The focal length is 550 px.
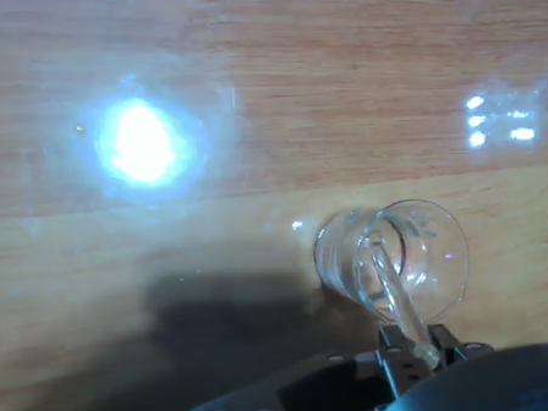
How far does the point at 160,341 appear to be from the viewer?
356 millimetres

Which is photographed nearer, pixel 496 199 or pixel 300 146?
pixel 300 146

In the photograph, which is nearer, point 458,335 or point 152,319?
point 152,319

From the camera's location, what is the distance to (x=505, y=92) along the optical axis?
1.353 feet

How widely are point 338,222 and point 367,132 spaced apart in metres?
0.069

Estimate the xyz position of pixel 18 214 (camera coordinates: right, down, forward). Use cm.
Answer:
(-14.8, 0.5, 33.7)

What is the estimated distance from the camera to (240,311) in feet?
1.206

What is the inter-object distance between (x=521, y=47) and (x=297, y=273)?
246mm

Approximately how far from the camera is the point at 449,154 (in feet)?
1.319

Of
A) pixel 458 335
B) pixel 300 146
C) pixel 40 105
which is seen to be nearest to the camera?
pixel 40 105

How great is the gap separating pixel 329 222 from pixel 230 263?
73 millimetres

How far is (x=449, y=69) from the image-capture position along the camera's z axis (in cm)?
40.2

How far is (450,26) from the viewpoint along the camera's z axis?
402mm

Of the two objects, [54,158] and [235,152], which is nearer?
[54,158]

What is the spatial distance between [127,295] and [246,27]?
0.187 meters

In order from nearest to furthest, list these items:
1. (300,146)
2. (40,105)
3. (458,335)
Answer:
1. (40,105)
2. (300,146)
3. (458,335)

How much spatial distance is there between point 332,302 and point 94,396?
161mm

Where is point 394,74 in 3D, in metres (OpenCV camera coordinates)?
(0.086, -0.094, 0.391)

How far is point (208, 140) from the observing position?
1.186 ft

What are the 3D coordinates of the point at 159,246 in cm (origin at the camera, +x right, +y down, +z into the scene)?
(-7.2, 2.6, 35.5)

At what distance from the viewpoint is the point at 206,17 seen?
36.1 centimetres

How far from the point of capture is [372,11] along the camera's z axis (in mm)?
387

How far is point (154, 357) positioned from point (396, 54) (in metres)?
0.263
